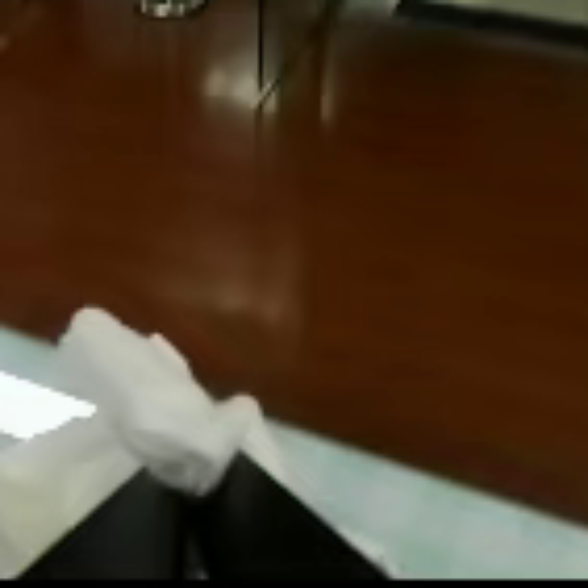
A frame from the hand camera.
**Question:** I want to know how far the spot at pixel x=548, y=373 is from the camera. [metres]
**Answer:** 0.873 m

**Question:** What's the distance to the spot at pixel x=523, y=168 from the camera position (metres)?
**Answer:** 1.119 m

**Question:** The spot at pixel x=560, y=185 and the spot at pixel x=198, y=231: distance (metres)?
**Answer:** 0.409 m

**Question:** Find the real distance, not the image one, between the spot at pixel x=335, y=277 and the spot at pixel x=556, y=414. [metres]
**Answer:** 0.247 m

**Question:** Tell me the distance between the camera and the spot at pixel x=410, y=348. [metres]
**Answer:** 0.890 m

